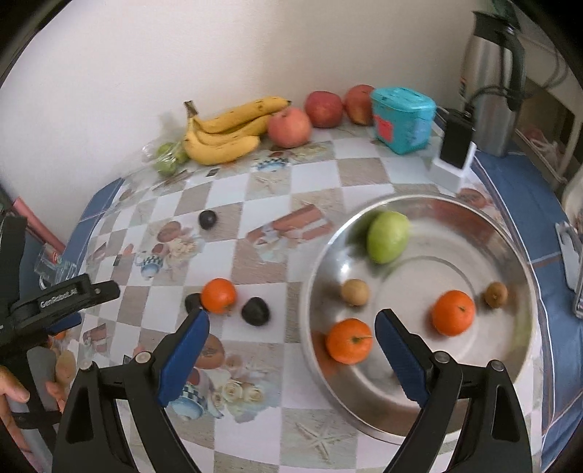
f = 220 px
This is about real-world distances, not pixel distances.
The estimated distance from the spot at pixel (121, 178) to the spot at pixel (264, 139) is 52.7 centimetres.
The estimated distance from the spot at pixel (337, 395) to the spot at pixel (233, 412) is 10.4 centimetres.
The estimated distance from the spot at pixel (342, 132) to the spot at pixel (335, 231) is 23.7 centimetres.
From the lens, the spot at pixel (337, 395) is about 13.1 centimetres away.
